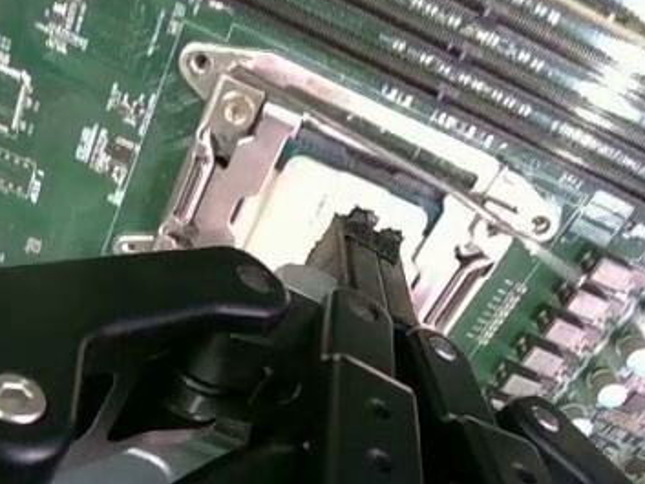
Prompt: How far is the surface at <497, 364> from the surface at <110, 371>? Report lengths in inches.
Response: 5.6 in

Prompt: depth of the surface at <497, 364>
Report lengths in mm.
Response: 210 mm

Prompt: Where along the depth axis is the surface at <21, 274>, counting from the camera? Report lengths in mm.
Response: 88 mm

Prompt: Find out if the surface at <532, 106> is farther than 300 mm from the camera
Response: No

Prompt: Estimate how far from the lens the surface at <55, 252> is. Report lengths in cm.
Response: 20.1 cm

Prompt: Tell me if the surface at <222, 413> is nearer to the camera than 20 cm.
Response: Yes

